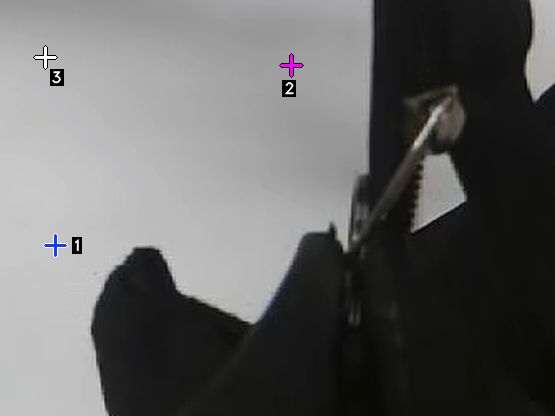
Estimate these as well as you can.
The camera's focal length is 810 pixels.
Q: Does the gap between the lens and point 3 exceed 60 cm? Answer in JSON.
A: {"answer": false}
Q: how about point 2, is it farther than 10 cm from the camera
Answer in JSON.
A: {"answer": true}
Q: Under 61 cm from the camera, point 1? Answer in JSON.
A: {"answer": true}
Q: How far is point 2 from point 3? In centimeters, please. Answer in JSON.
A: {"answer_cm": 10.8}
